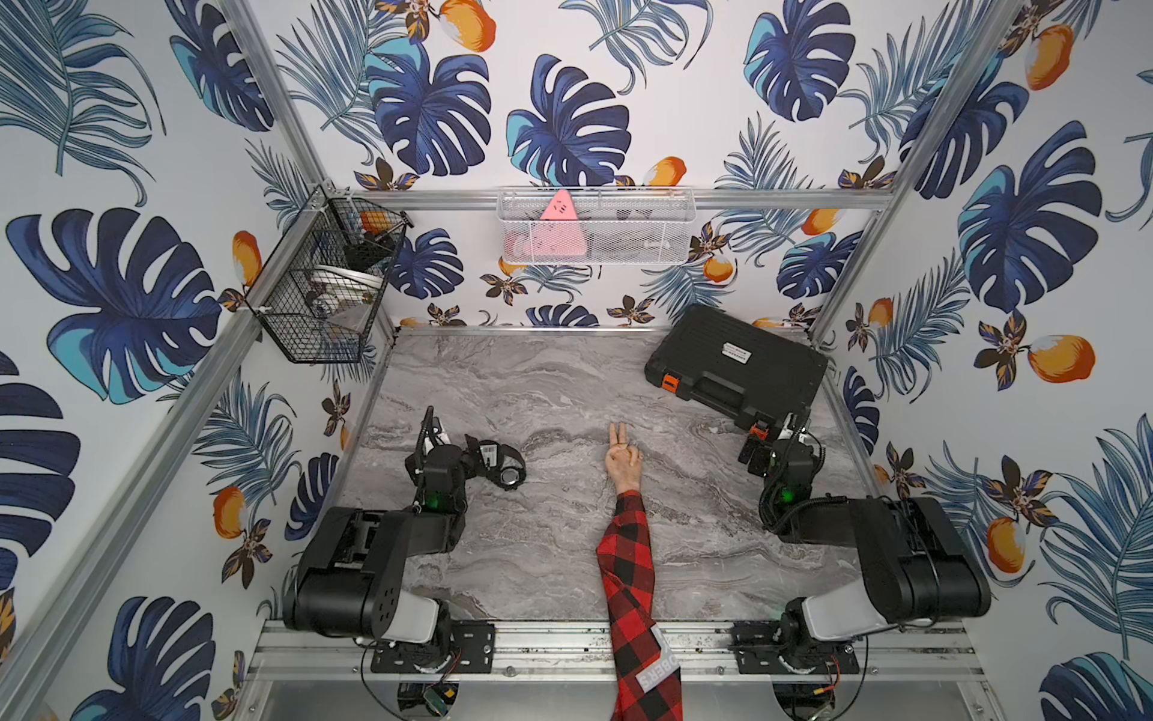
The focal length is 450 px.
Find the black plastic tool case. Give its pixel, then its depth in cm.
(760, 377), 105.9 cm
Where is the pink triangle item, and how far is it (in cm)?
(559, 226), 93.8 cm
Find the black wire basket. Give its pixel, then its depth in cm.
(314, 298), 85.4 cm
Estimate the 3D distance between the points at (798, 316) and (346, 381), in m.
1.20
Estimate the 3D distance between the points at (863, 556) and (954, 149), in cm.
78.6
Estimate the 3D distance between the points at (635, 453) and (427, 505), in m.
0.43
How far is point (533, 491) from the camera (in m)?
0.95
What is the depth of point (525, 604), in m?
0.81
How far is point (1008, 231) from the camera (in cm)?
70.2
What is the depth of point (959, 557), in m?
0.47
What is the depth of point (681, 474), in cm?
97.5
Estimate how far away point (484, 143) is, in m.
0.88
